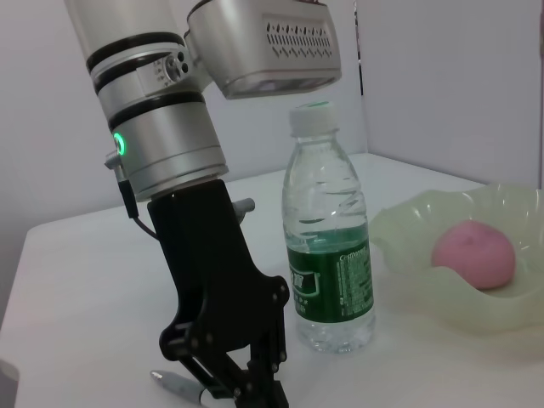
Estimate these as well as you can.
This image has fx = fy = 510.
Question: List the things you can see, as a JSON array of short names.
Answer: ["robot arm", "black gripper", "water bottle", "wavy-rimmed bowl", "round pink object", "pen", "table"]

Question: When you look at this picture and think about how far things are from the camera, which would you say is nearer, the fruit plate at (408, 234) or the bottle at (327, 254)? Format: JSON
Answer: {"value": "bottle"}

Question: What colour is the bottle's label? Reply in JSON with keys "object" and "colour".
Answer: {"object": "bottle label", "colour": "green"}

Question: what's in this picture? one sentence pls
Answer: A robot arm with a gripper reaches down over a table that holds a pen, a bottle of water and a wavy-rimmed dish with a round fruit-like object in it.

